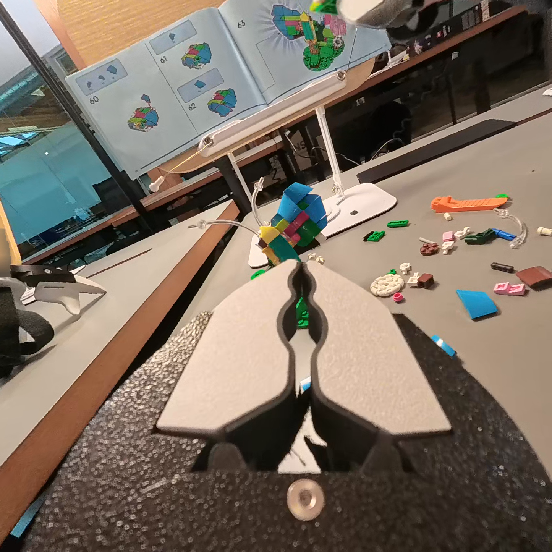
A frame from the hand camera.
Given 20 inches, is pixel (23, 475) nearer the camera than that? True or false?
True.
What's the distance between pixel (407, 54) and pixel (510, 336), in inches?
80.4 inches.
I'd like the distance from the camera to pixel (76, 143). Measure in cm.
422.1 centimeters.
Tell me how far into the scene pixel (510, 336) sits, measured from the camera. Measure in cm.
16.8 centimeters.
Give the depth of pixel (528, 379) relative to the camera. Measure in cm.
14.4 centimeters.
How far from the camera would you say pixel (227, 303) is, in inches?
4.0 inches.
